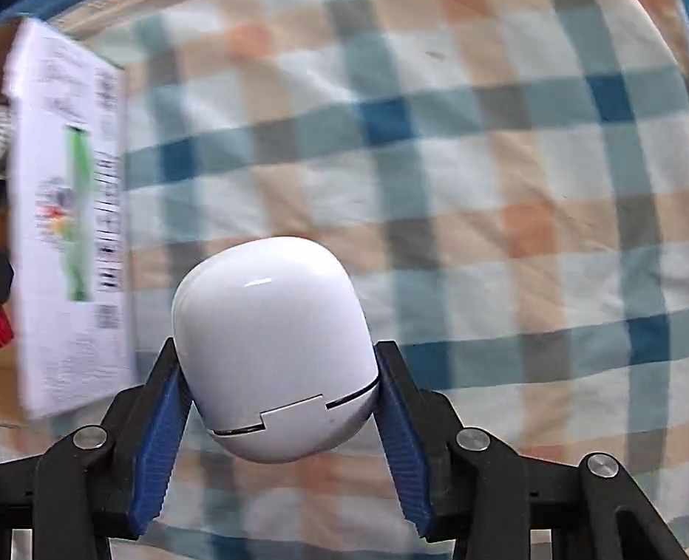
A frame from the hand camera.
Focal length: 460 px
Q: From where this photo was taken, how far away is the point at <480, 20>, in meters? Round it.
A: Close to 0.23 m.
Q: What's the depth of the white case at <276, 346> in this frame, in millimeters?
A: Estimated at 99 mm.
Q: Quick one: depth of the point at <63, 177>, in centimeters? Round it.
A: It's about 22 cm away.
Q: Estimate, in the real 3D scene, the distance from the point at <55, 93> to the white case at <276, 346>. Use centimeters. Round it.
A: Estimated: 22 cm.
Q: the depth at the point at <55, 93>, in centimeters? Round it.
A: About 21 cm from the camera.
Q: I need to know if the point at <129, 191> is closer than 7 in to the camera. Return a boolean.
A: False
